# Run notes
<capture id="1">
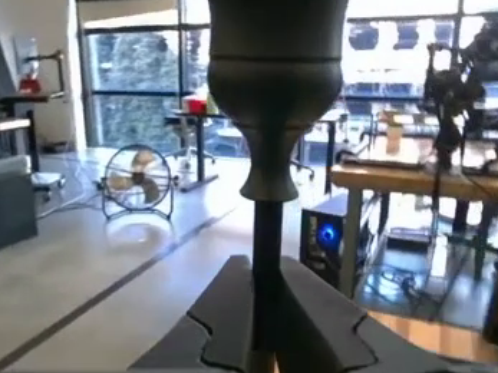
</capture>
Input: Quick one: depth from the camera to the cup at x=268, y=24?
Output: Around 0.08 meters.
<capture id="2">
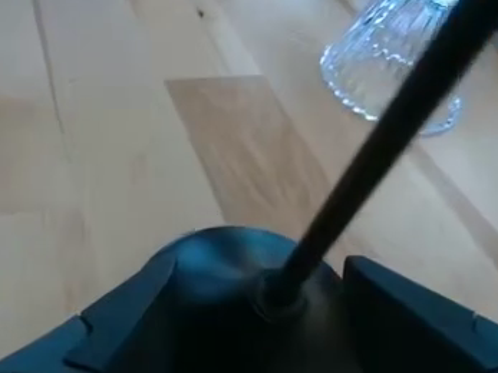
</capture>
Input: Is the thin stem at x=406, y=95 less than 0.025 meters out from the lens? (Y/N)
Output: N.
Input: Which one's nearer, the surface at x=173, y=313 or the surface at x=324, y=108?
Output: The surface at x=173, y=313.
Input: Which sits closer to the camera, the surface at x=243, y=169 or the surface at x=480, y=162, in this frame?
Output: The surface at x=243, y=169.
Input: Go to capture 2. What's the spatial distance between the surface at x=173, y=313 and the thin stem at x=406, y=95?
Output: Around 0.07 meters.
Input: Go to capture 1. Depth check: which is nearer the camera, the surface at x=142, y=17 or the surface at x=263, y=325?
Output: The surface at x=263, y=325.
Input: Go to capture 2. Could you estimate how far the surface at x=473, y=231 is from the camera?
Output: Around 0.18 meters.
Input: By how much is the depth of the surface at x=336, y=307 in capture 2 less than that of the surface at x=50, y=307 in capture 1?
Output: 2.38 meters.
